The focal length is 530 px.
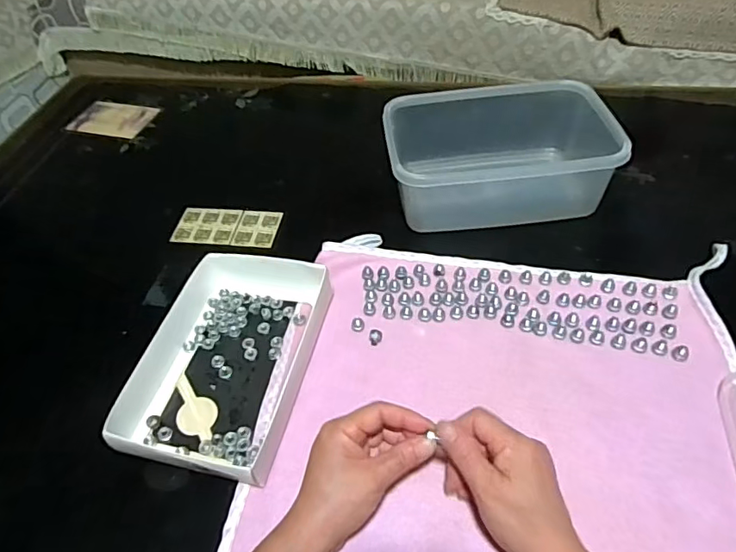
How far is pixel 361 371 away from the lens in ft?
1.61

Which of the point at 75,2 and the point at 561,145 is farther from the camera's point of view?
the point at 75,2

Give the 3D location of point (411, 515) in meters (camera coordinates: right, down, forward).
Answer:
(0.031, 0.177, 0.398)

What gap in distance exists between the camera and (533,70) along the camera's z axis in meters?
1.20

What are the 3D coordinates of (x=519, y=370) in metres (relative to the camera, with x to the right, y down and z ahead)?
(0.132, 0.083, 0.475)

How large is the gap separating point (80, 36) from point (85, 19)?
0.06 m

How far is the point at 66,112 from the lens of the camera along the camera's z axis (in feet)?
2.60

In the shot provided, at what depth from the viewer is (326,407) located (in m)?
0.47

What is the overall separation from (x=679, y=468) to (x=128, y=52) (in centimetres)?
145.1

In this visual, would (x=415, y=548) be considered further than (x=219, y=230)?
No

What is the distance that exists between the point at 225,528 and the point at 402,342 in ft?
0.71

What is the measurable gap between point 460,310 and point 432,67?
2.939 feet

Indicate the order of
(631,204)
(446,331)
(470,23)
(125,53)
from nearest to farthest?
1. (446,331)
2. (631,204)
3. (470,23)
4. (125,53)

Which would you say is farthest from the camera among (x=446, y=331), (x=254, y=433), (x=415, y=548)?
(x=446, y=331)

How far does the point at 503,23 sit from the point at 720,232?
77.2 cm

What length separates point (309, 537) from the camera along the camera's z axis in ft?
1.14

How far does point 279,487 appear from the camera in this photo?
1.380ft

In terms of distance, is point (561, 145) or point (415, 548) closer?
point (415, 548)

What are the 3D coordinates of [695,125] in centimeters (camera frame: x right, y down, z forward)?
(42.4, -19.6, 70.6)

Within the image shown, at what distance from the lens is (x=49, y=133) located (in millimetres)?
756

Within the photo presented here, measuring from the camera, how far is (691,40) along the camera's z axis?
1.15 m

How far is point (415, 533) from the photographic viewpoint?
0.39m

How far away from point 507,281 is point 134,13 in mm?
1196
